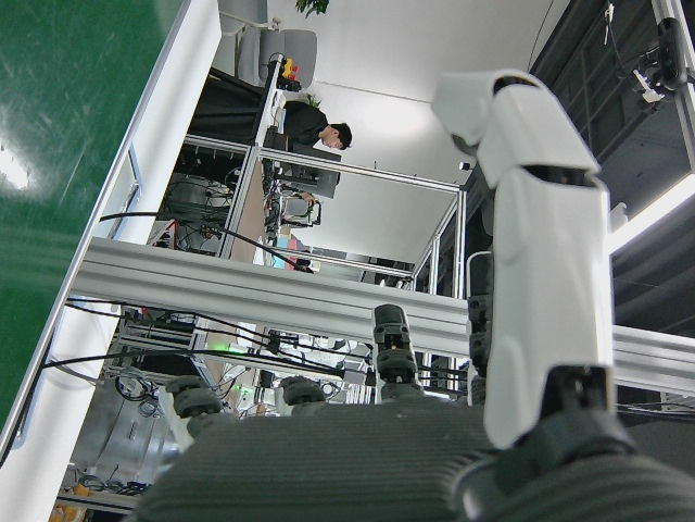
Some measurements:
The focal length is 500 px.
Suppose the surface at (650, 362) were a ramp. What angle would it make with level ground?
90 degrees
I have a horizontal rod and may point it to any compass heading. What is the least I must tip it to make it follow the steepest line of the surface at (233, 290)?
84 degrees
